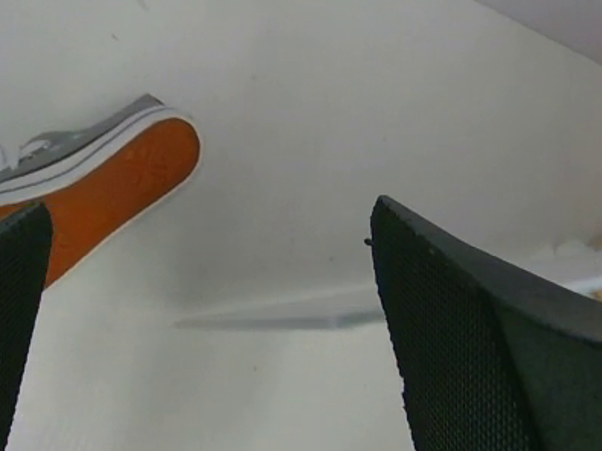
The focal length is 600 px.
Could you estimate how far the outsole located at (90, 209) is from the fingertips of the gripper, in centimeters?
The gap is 29.2 cm.
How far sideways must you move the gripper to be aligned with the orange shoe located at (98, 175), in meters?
Estimate: 0.079 m to the left.
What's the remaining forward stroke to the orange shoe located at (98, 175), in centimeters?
Close to 16.8 cm.
